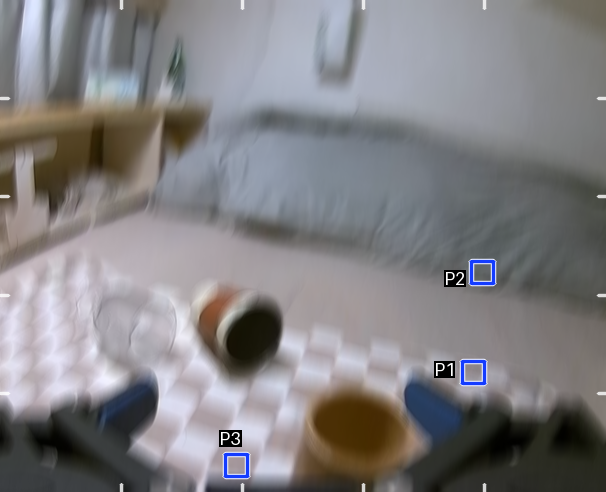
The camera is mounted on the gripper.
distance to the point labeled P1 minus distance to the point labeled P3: 6.8 inches
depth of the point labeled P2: 38.4 inches
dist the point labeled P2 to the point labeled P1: 23.2 inches
